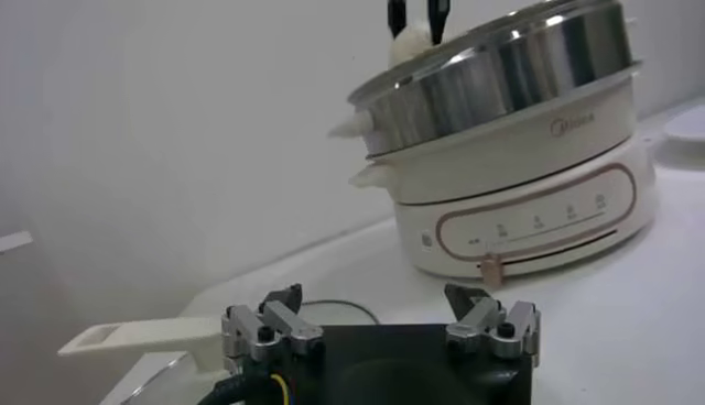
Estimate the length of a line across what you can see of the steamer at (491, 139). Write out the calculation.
Physical size ≈ 21.0 cm
Edges: (470, 31), (519, 274)
Size in the image = √((519 − 470)² + (274 − 31)²) = 248 px
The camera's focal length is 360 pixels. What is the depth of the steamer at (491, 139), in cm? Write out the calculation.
Depth = focal length × physical size ÷ size in the image = 360 × 21.0 ÷ 248 = 30.5 cm
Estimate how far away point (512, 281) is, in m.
0.337
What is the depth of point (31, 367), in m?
0.752
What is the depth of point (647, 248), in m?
0.309
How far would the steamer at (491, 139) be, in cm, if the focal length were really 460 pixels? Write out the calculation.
Depth = focal length × physical size ÷ size in the image = 460 × 21.0 ÷ 248 = 39.0 cm
